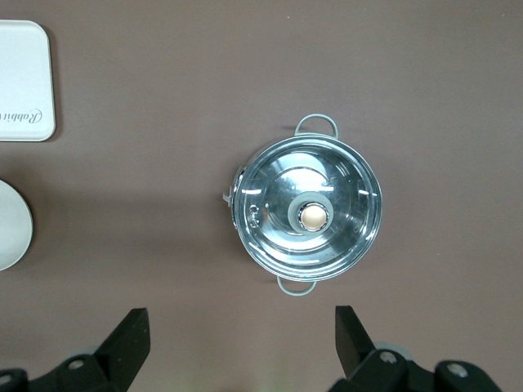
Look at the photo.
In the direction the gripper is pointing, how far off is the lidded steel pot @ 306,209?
300 mm.

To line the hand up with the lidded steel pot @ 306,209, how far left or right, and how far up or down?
Right 77 mm, up 7 mm.

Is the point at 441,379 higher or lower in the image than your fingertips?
Lower.

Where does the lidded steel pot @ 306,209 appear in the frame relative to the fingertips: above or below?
Above.

